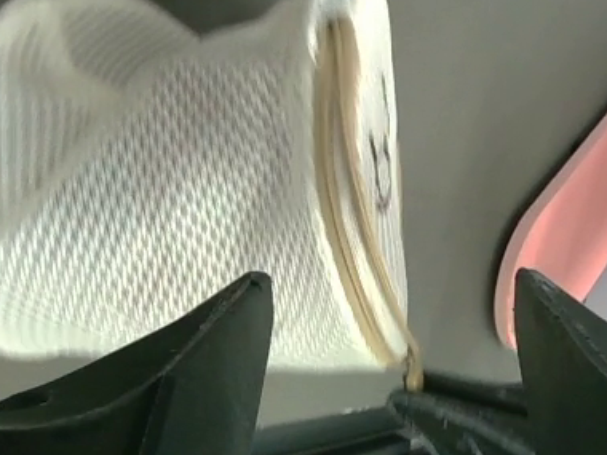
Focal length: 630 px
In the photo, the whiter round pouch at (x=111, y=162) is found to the left of the gripper.
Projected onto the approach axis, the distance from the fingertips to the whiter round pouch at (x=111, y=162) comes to 5 centimeters.
